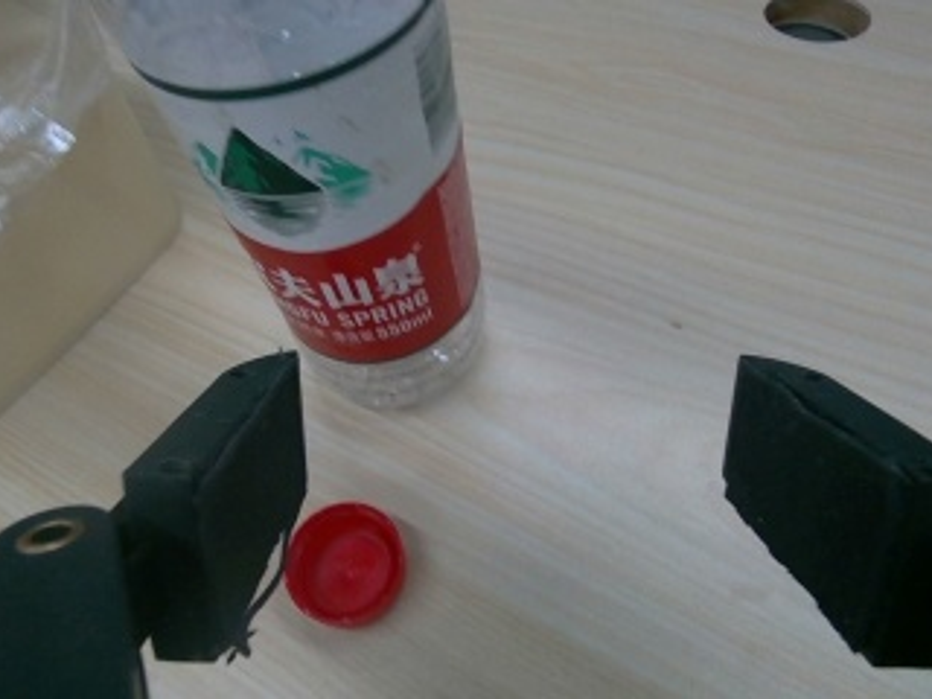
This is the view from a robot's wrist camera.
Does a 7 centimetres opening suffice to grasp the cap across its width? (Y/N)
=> Y
